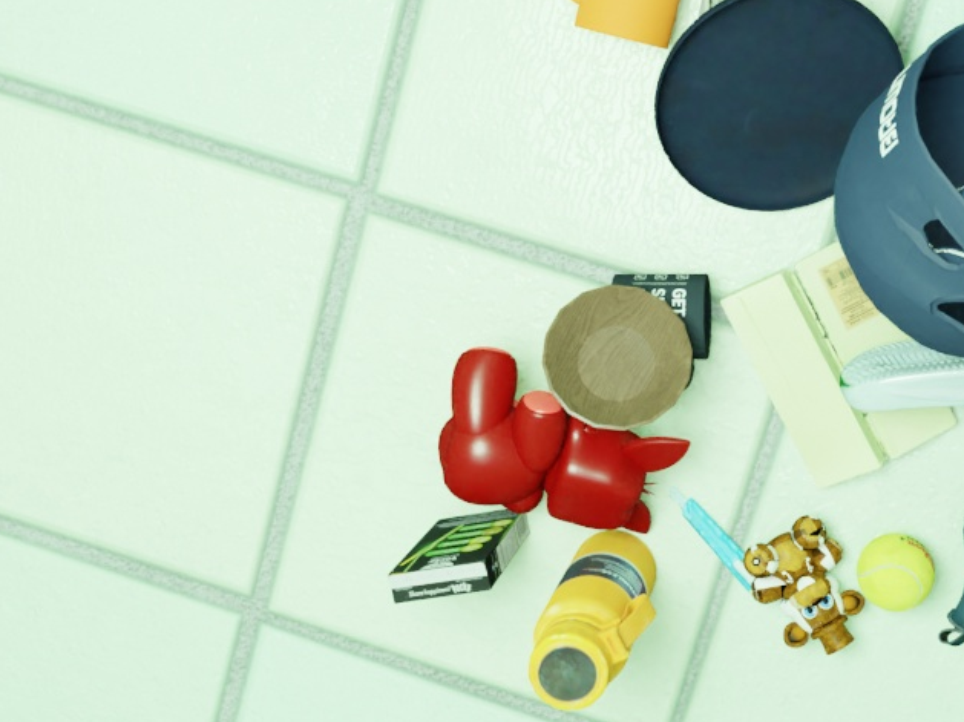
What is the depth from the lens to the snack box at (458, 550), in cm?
117.9
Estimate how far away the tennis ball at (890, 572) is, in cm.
118.0
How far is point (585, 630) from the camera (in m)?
1.091
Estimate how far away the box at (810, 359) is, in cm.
117.0
